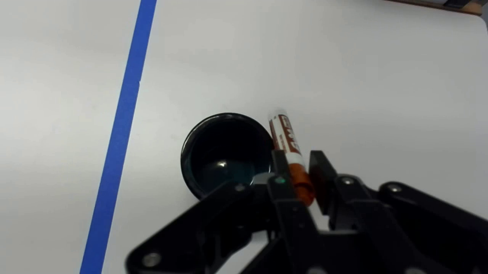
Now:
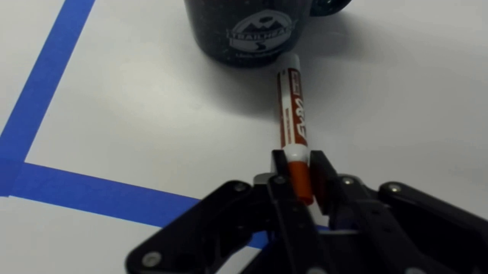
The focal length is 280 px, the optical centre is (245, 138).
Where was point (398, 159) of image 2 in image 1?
hidden
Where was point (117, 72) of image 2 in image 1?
[145, 223]
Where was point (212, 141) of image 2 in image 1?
hidden
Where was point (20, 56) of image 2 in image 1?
[78, 222]
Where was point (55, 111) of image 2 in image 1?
[110, 258]
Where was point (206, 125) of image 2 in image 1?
hidden
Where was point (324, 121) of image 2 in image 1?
hidden
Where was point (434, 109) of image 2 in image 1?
hidden
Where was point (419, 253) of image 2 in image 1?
on the gripper
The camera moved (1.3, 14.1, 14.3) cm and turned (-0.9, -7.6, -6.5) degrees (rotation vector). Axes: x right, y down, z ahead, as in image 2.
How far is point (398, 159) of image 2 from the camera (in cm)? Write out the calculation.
Match in image 1: hidden, so can't triangulate
Estimated depth ≈ 21.3 cm
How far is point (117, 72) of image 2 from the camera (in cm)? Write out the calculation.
Match in image 1: (145, 223)
Lens distortion: small
With the camera's turn undone = (145, 223) rotated by (0.9, 7.6, 6.5) degrees = (177, 206)
Disparity in y = 206 - 72 = 134 px
Pixels from centre = 206 - 138 = 68 px
Depth = (focal length · move down - pixels from centre · move ahead) / disparity = (280 · 14.1 - 68 · 14.3) / 134 = (3948 - 972.4) / 134 = 2975.6 / 134 = 22.2 cm
